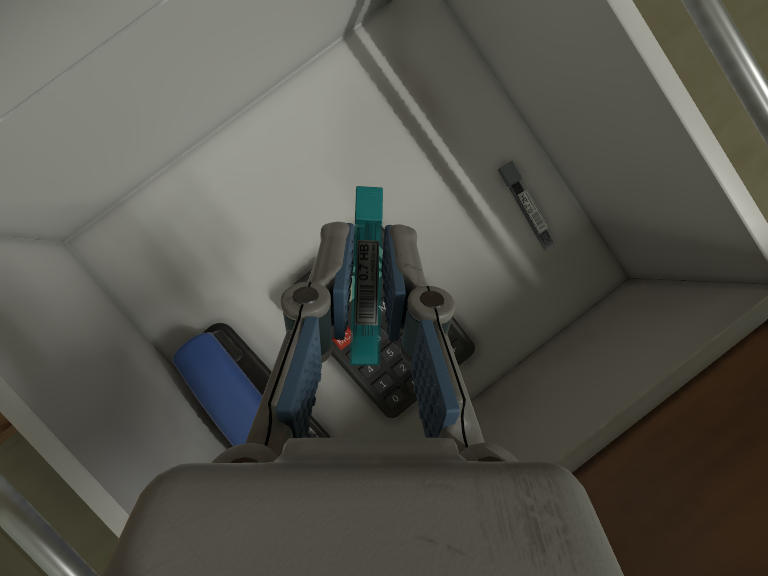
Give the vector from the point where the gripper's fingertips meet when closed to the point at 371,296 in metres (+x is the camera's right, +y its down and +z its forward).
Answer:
(0.001, 0.012, 0.010)

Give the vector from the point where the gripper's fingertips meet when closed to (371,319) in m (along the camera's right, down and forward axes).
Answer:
(0.001, 0.022, 0.008)

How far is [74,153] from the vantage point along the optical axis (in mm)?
204

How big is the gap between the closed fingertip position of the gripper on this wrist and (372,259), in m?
0.015

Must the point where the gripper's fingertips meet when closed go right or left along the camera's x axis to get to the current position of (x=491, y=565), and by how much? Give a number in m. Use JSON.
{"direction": "right", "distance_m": 0.021}

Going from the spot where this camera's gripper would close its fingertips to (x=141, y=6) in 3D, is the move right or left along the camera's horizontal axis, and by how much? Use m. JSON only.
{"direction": "left", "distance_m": 0.109}

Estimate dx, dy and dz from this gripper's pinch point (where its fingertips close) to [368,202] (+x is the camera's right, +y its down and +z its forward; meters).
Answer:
(-0.001, -0.032, 0.022)

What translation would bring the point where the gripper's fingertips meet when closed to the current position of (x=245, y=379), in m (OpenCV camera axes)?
(-0.095, 0.075, 0.108)

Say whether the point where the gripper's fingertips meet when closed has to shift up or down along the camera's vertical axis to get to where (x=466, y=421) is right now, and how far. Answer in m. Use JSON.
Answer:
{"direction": "down", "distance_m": 0.041}

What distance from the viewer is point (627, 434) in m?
0.193

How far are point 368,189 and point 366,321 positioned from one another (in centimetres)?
6.4

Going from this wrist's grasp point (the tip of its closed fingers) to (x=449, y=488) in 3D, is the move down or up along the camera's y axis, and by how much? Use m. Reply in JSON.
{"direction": "down", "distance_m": 0.039}

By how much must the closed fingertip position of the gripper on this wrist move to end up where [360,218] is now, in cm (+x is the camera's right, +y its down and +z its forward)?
(-0.5, -2.4, 1.9)

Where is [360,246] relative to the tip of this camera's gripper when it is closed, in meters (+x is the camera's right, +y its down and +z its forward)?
(-0.004, -0.011, 0.016)

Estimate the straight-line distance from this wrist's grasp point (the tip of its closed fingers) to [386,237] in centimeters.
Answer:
1.5

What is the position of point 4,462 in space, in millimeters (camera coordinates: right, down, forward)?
(-687, 316, 604)

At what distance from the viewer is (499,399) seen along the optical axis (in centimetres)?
27.9

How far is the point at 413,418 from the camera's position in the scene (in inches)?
11.88
